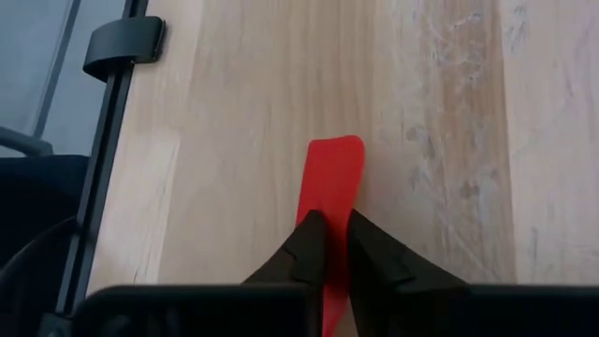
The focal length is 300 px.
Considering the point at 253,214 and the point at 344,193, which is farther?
the point at 253,214

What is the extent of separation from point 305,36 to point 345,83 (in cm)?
3.0

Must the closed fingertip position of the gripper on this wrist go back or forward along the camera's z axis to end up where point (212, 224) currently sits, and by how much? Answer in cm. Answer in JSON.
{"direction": "forward", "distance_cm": 2.3}

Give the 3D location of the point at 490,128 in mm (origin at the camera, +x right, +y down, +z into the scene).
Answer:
(62, -14, 98)

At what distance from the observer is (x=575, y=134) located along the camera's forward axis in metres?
0.09

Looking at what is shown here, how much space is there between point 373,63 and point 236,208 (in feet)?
0.27

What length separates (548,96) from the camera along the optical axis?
94mm

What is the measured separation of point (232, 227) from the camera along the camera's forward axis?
0.421ft

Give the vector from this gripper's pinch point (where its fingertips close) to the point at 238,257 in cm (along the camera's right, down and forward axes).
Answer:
(-3.7, 1.8, 1.6)

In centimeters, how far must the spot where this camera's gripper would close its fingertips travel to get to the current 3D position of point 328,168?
1.9

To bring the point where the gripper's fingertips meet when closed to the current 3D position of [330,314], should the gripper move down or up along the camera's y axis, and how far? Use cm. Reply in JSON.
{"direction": "down", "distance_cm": 2.7}

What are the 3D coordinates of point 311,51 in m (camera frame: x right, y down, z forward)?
(0.004, -0.050, 0.127)

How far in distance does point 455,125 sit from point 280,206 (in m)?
0.07

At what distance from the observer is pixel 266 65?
0.439ft

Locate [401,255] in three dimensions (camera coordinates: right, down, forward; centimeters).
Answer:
(2.3, 2.0, 7.0)

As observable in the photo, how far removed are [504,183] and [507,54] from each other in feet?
0.14

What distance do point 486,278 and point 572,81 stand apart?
0.217 ft

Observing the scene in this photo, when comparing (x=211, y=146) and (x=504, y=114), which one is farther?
(x=211, y=146)

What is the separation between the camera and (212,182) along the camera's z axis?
135mm

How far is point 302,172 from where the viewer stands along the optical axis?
119mm

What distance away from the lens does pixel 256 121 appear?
0.13m

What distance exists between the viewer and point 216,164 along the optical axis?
136 mm

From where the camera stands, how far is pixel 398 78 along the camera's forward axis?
0.366ft

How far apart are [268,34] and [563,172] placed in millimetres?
121
